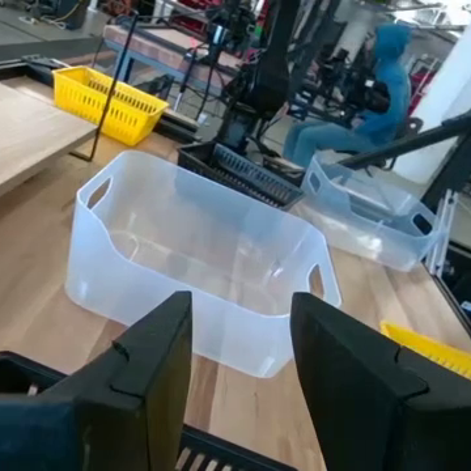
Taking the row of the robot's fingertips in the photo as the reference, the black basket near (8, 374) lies below it.
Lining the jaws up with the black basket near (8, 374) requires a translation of 100 mm to the left and 65 mm down.
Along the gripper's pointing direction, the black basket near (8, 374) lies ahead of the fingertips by 58 mm.
